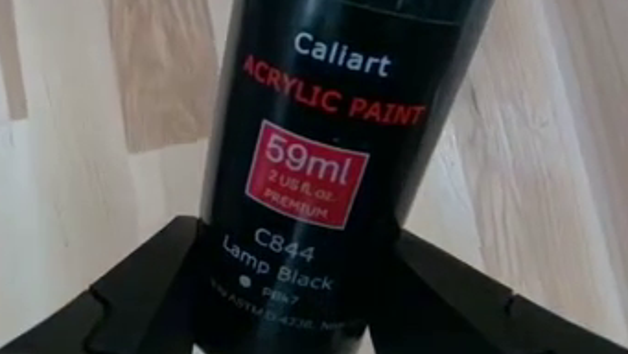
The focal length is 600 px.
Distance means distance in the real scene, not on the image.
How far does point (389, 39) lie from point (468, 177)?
0.18 m

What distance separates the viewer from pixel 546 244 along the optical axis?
0.24m

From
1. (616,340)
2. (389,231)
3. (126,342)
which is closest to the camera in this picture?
(126,342)

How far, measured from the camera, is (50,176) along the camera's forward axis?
250 millimetres

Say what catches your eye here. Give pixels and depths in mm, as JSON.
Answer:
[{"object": "black paint bottle", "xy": [365, 82], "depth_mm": 74}]

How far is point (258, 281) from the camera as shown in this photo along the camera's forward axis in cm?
8.8

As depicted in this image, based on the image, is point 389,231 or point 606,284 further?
point 606,284

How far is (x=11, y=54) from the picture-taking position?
25.3 cm

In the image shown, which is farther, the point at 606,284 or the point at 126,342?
the point at 606,284

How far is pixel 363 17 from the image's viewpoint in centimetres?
7.0

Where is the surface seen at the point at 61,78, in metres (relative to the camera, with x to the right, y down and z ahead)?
(-0.113, -0.044, 0.252)

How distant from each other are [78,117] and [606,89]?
215 millimetres

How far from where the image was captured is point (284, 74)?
7.5 cm

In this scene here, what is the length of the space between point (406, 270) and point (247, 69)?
36 millimetres

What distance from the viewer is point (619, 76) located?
24.4 cm

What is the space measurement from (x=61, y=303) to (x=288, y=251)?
0.20 meters

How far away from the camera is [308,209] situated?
8.2 centimetres

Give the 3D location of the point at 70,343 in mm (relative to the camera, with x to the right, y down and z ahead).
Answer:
(-25, 17, 59)
